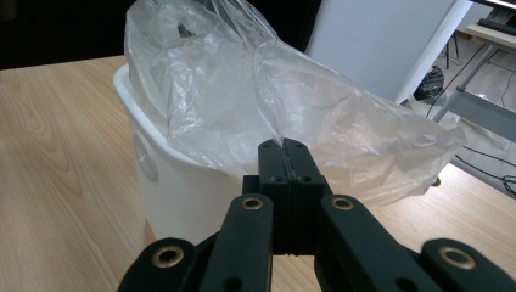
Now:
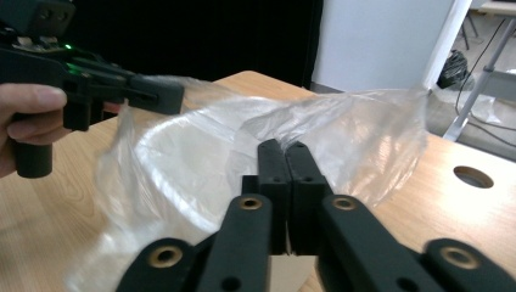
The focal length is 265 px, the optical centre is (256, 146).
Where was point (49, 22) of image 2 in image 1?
out of view
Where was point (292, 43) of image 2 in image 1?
[287, 26]
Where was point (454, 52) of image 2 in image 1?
[434, 68]
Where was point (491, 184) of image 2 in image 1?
[438, 183]
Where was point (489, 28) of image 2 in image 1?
[469, 52]
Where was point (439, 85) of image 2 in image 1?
[416, 97]
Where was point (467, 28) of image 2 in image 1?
[451, 49]
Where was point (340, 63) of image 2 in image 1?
[329, 56]
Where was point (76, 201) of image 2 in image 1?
[37, 134]
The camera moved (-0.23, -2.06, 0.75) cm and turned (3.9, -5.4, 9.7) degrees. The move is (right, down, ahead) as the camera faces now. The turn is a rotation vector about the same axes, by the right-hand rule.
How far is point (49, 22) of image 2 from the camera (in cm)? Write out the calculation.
Same point in image 1: out of view, so can't triangulate
Depth ≈ 18.6 cm
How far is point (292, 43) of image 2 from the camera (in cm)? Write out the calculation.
Same point in image 1: (287, 26)
Lens distortion: small
Corrected for the turn = (287, 26) rotated by (-3.9, 5.4, -9.7) degrees = (292, 40)
Parallax in y = 40 − 43 = -3 px, too small to triangulate
Depth ≈ 161.1 cm
